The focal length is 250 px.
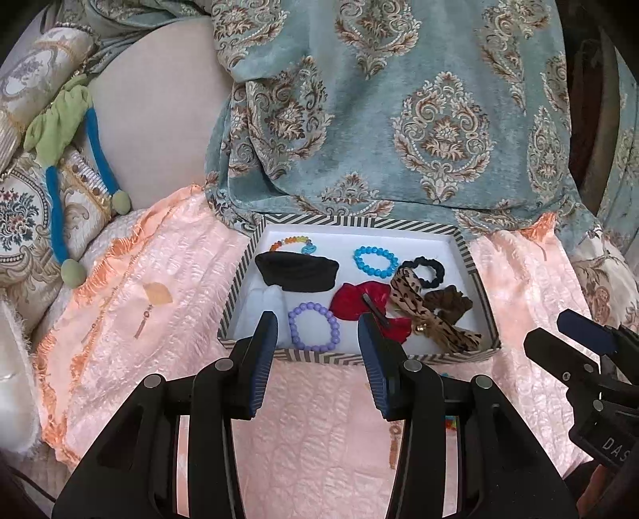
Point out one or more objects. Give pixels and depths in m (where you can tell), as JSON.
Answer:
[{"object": "purple bracelet", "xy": [314, 326]}, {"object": "black scrunchie", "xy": [424, 272], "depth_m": 0.345}, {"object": "leopard ribbon", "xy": [419, 307], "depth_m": 0.278}, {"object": "brown scrunchie", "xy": [447, 303], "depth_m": 0.281}, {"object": "black cloth", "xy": [298, 272], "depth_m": 0.309}, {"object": "blue bracelet", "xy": [375, 261]}]

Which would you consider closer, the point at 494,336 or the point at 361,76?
the point at 494,336

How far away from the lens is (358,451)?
7.24 inches

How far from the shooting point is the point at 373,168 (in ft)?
1.40

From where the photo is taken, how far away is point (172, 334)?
257 mm

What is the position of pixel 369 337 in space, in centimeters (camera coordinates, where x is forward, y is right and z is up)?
(9.9, 2.2, -3.2)

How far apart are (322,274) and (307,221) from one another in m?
0.12

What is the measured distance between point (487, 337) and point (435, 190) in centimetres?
28.9

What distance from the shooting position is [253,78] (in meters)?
0.33

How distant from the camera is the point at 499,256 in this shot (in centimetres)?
36.2

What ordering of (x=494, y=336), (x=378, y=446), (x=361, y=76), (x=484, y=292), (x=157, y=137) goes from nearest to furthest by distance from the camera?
(x=378, y=446) < (x=494, y=336) < (x=484, y=292) < (x=361, y=76) < (x=157, y=137)

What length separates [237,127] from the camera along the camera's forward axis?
0.39m

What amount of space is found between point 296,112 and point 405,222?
289 millimetres

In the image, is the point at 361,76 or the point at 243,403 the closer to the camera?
the point at 243,403

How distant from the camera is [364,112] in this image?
38.2 centimetres

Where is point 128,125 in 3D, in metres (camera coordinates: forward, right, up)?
(0.436, -0.497, 0.360)

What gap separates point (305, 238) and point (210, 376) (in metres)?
0.34

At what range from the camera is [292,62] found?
33.7cm
